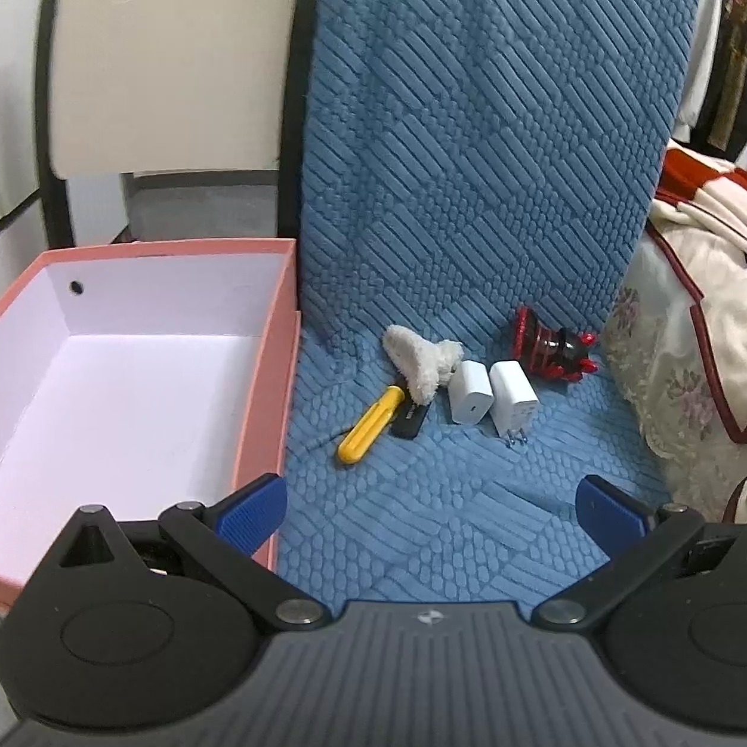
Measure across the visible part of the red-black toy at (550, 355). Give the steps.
Physical size ≈ 6.2 cm
Edges: (541, 380), (562, 328)
Apparent size = √((562 - 541)² + (380 - 328)²) = 56 px
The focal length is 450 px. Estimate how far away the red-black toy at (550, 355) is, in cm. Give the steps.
Distance from the camera = focal length × physical size / apparent size = 450 × 6.2 / 56 = 49.8 cm
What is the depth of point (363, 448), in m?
0.368
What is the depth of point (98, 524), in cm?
7.4
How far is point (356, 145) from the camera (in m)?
0.364
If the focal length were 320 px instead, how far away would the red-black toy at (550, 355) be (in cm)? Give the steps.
Distance from the camera = focal length × physical size / apparent size = 320 × 6.2 / 56 = 35.4 cm
